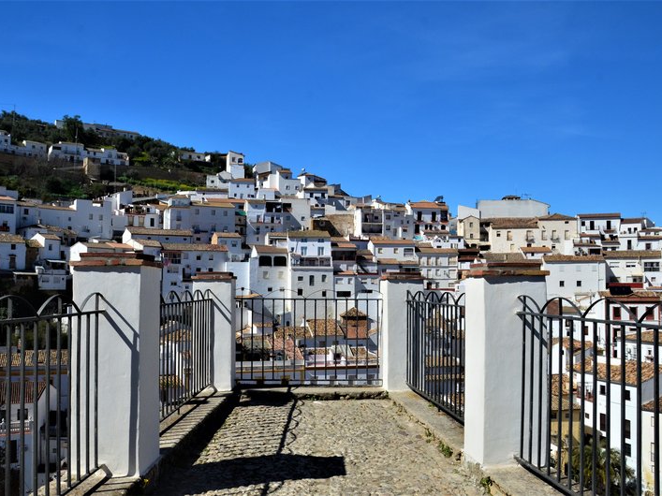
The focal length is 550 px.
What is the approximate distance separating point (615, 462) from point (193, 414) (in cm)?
898

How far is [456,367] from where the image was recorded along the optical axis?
19.7 ft

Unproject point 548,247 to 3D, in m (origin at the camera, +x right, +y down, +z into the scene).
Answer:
(27.47, -0.06, 69.33)

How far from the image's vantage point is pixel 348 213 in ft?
248

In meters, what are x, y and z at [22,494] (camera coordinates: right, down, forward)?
(-1.89, 1.51, 3.33)

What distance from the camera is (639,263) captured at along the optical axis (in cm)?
5850

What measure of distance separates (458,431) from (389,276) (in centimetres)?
265

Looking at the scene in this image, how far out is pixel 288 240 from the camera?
56.1 meters

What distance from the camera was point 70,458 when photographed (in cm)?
389

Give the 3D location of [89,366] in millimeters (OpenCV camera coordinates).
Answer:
(-1784, 875, 4014)

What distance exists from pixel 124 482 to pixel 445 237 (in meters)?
68.1

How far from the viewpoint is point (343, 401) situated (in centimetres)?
806

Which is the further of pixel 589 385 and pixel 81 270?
pixel 589 385

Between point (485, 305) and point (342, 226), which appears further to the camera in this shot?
point (342, 226)

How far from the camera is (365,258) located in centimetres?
5866

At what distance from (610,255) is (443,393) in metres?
60.9

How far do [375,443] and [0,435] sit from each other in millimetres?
7806

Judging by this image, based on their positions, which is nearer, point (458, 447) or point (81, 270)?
point (81, 270)

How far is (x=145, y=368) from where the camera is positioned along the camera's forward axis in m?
4.36

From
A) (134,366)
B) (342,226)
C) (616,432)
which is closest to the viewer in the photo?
(134,366)

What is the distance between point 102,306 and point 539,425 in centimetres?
354

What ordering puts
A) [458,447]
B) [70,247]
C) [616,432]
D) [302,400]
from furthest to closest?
[70,247] > [616,432] > [302,400] > [458,447]

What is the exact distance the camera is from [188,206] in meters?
68.8
